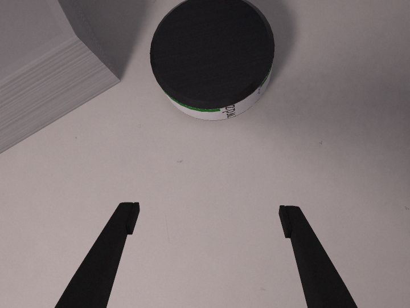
Pixel (373, 159) — depth?
=> About 217 mm
How far off is pixel (245, 77) from the can @ (213, 57)?
=> About 26 mm
how about the can @ (213, 57), is it farther than 400 mm from the camera
=> No
Pixel (209, 76) — depth?
=> About 206 mm
